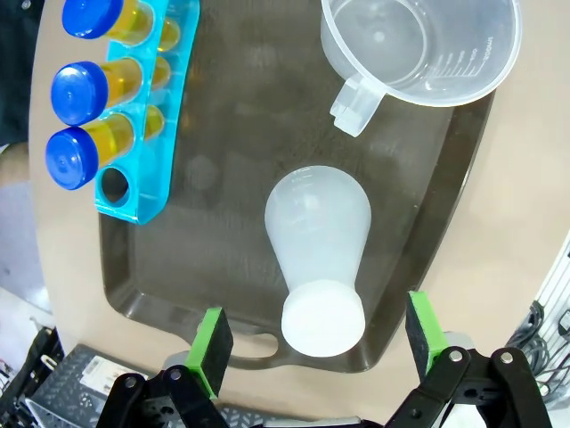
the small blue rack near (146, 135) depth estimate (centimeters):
20.1
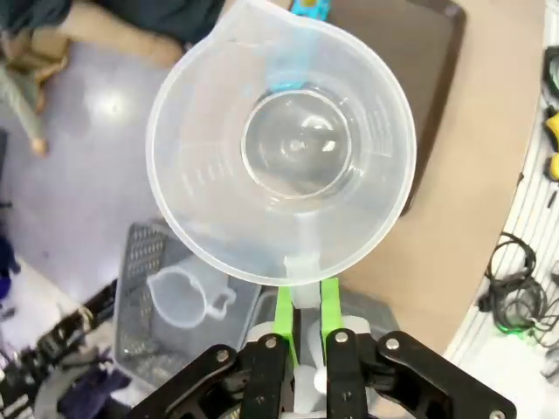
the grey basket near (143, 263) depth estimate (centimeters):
51.7
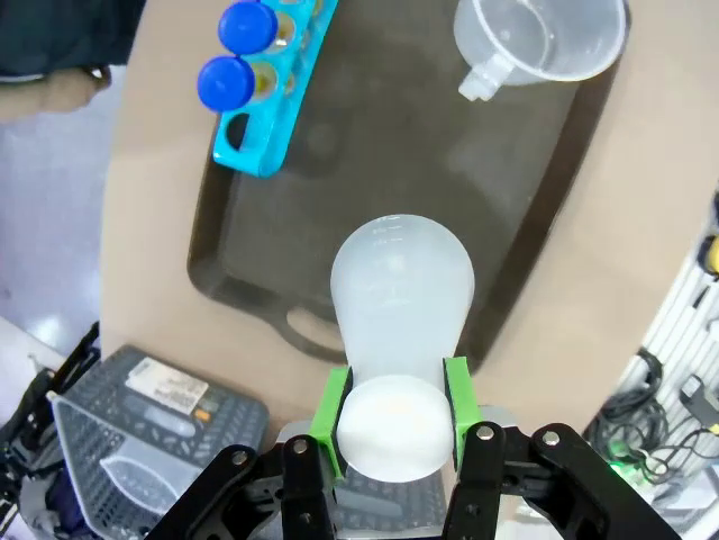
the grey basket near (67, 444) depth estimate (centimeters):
35.1
